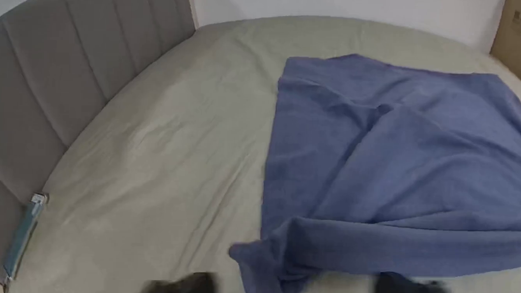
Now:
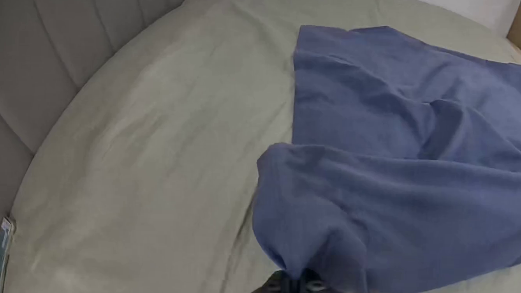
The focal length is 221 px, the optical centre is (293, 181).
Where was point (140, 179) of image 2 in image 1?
[166, 160]
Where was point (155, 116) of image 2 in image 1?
[177, 121]
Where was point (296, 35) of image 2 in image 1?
[284, 65]
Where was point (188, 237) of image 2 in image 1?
[197, 191]
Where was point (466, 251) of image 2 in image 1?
[395, 205]
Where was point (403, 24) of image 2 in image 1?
[377, 50]
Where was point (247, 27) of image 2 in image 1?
[247, 58]
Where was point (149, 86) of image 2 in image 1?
[171, 101]
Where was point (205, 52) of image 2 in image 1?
[214, 77]
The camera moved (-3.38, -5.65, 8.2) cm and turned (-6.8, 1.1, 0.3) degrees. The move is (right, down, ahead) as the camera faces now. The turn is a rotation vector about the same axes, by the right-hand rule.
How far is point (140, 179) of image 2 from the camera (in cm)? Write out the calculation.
Match in image 1: (166, 160)
Lens distortion: too large to triangulate
Depth by eye ~ 17.3 cm
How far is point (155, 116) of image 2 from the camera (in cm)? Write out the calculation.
Match in image 1: (177, 121)
Lens distortion: too large to triangulate
Depth by eye ~ 21.5 cm
